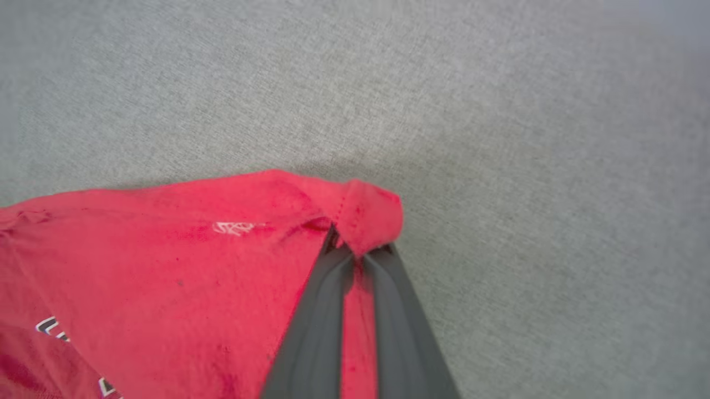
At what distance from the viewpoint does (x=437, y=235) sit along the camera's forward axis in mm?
149

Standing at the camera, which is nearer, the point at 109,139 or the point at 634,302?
the point at 634,302

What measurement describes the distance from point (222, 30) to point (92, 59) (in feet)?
0.31

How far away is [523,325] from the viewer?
14.4cm

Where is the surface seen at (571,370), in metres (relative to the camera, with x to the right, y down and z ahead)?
(0.120, 0.096, 0.142)

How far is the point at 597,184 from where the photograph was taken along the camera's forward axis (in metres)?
0.15

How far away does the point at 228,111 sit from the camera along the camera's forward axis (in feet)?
0.53

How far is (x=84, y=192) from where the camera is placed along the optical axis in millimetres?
162

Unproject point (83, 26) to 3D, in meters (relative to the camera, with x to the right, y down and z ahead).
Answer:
(-0.187, -0.118, 0.174)

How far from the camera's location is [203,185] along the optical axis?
15.7cm

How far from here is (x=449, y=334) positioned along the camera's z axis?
5.75 inches

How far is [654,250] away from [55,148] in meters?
0.38

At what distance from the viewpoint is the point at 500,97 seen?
15.3cm

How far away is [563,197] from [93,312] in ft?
0.93

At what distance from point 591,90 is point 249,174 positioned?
0.674ft

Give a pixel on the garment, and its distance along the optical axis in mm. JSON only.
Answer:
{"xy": [167, 266], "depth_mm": 154}
